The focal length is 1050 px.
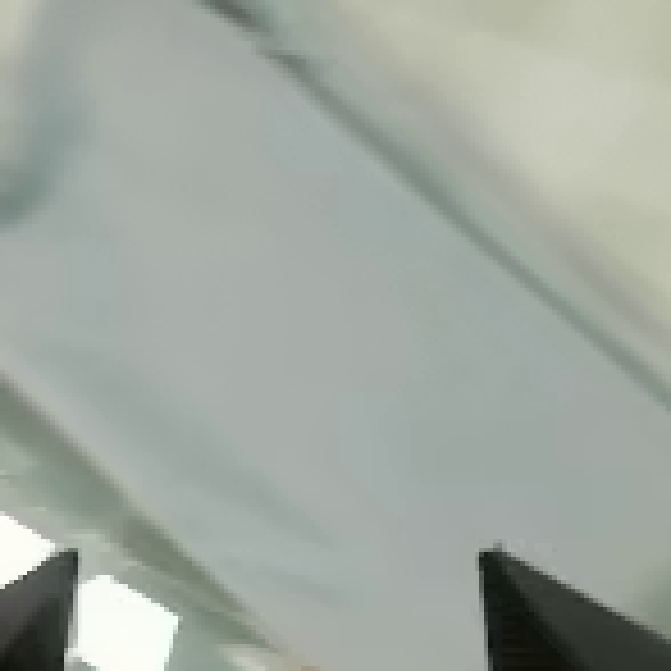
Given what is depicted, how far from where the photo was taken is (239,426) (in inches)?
17.19

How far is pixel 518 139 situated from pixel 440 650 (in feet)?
0.651

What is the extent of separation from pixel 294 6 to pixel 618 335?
0.169 meters

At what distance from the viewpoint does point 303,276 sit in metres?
0.413

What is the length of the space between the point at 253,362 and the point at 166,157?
92 millimetres

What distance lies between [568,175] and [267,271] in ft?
0.405

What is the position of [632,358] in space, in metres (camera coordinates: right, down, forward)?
(0.101, 0.008, 0.366)

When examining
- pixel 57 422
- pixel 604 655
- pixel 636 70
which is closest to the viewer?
pixel 604 655

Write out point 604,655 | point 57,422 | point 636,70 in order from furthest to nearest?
point 57,422 > point 636,70 > point 604,655

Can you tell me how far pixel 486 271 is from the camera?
382 mm

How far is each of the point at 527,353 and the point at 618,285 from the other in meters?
0.040

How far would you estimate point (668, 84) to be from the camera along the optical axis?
345 mm

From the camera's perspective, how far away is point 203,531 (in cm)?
45.2

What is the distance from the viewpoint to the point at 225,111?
1.366 ft

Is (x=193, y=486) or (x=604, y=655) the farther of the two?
(x=193, y=486)

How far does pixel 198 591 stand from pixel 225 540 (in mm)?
30

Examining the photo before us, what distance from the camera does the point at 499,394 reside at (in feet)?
1.272

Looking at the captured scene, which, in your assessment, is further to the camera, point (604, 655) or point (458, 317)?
point (458, 317)

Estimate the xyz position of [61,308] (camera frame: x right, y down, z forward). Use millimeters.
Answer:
(-124, -13, 469)

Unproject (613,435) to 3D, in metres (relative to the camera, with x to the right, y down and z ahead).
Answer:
(0.097, 0.035, 0.373)

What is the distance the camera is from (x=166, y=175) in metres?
0.433

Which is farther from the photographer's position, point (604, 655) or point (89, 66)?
point (89, 66)

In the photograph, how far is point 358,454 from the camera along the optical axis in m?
0.415
